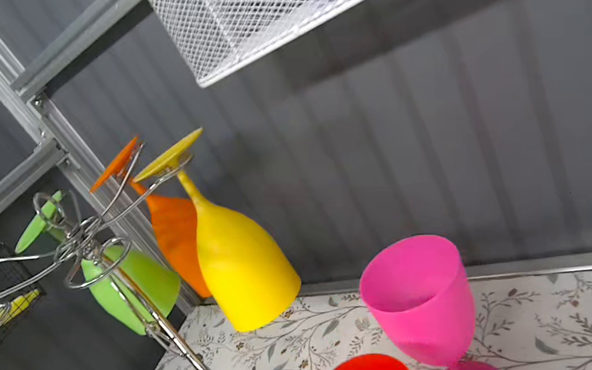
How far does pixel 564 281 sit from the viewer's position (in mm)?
489

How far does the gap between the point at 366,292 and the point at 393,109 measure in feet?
0.71

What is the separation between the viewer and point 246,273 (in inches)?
15.67

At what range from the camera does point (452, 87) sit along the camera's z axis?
48.3 cm

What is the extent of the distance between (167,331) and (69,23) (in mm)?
427

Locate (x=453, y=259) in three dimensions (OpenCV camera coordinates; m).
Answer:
(0.129, 0.060, 0.379)

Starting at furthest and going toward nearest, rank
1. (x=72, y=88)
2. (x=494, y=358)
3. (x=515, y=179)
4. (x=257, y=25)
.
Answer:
(x=72, y=88)
(x=515, y=179)
(x=494, y=358)
(x=257, y=25)

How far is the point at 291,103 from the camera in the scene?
22.25 inches

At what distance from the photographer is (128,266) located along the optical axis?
1.596ft

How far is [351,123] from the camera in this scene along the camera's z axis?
55.1 cm

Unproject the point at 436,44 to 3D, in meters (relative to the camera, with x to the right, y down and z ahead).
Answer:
(0.132, -0.122, 0.466)

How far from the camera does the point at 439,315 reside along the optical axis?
343mm

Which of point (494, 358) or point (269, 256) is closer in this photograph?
point (269, 256)

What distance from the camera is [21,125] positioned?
2.373 feet

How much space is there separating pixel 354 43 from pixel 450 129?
134mm

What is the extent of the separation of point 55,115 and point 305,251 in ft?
1.51

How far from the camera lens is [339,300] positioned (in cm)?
64.8

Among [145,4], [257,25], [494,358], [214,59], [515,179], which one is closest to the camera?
[257,25]

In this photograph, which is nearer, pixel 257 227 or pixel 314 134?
pixel 257 227

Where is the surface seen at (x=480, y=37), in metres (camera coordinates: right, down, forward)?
(0.167, -0.122, 0.449)

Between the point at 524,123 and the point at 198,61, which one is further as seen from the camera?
the point at 524,123

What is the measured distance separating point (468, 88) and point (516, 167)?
100mm

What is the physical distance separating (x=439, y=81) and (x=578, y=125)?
134 millimetres
